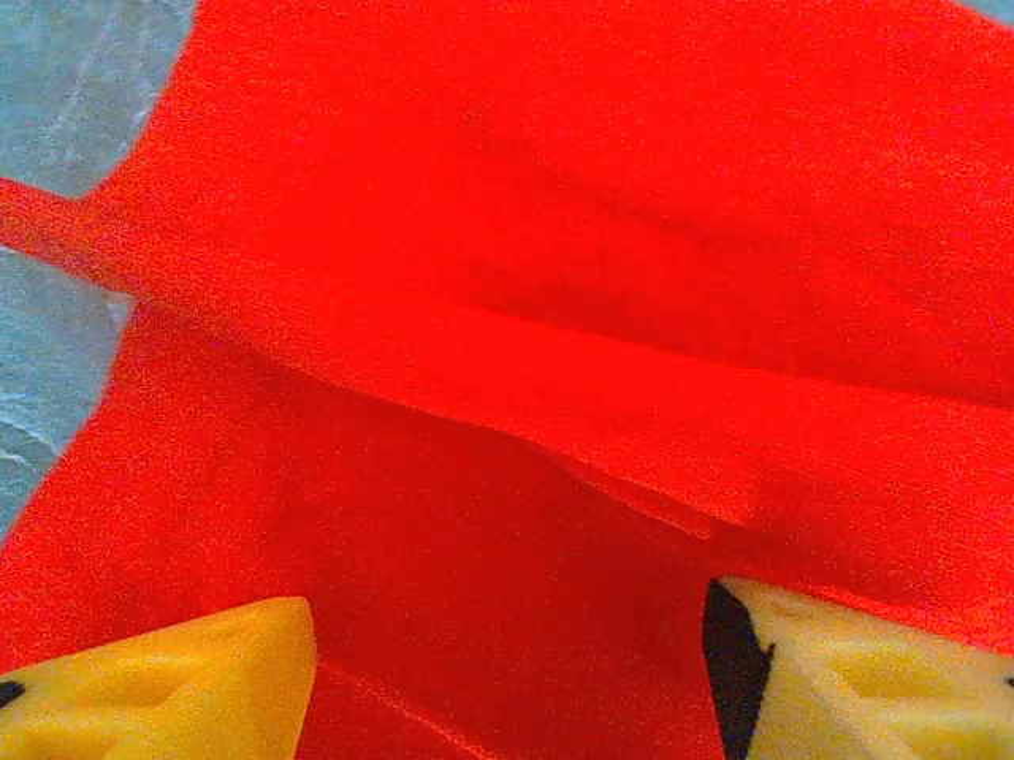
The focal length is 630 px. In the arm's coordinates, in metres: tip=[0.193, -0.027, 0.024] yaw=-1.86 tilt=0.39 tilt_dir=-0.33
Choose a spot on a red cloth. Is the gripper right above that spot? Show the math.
Red cloth: at (558, 315)
Spot straight below the gripper: (506, 578)
Gap right in the picture ≈ 0.009 m
Gap up in the picture ≈ 0.046 m
Picture right, in the arm's axes = (cos(yaw), sin(yaw)) = (cos(-1.86), sin(-1.86)) = (-0.285, -0.958)
Picture up, in the arm's axes = (-sin(yaw), cos(yaw)) = (0.958, -0.285)
Move = gap right × picture right + gap up × picture up = 0.009 × (-0.285, -0.958) + 0.046 × (0.958, -0.285) = (0.042, -0.022) m
Goal = tip + move = (0.193, -0.027) + (0.042, -0.022) = (0.235, -0.049) m
Length of the move = √(0.042² + (-0.022)²) = 0.047 m
Lined up (within 0.02 m)? 0.047 ≥ 0.02, so no
